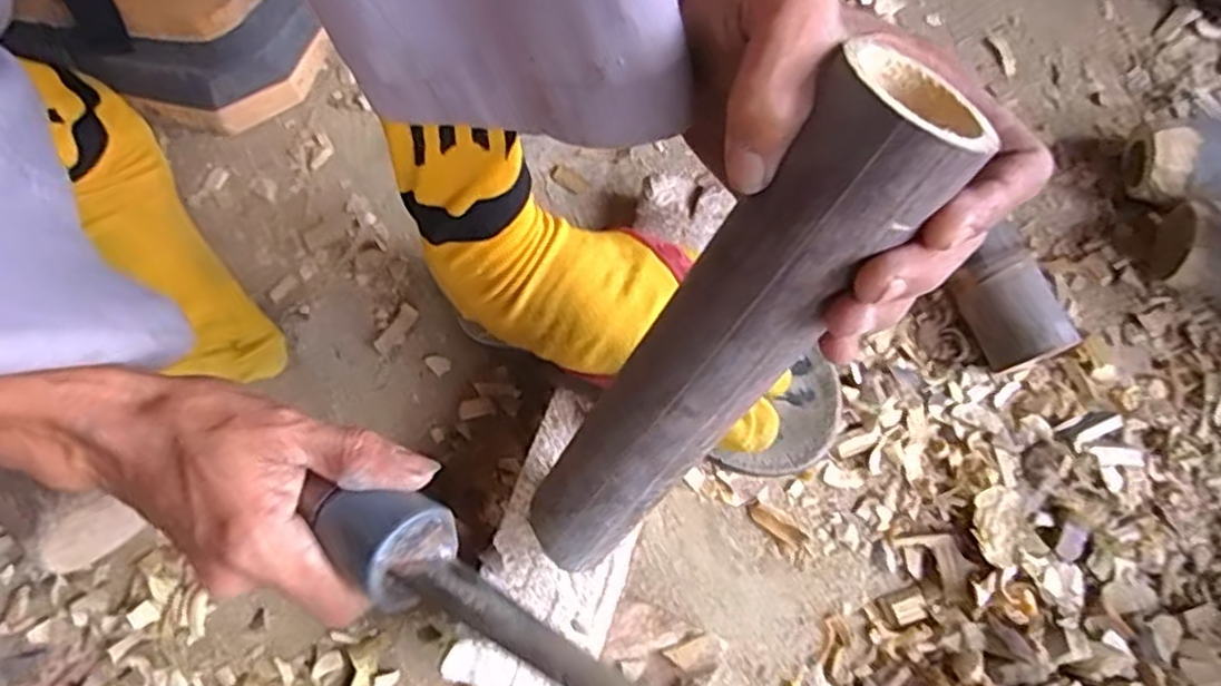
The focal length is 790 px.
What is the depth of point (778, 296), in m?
0.264
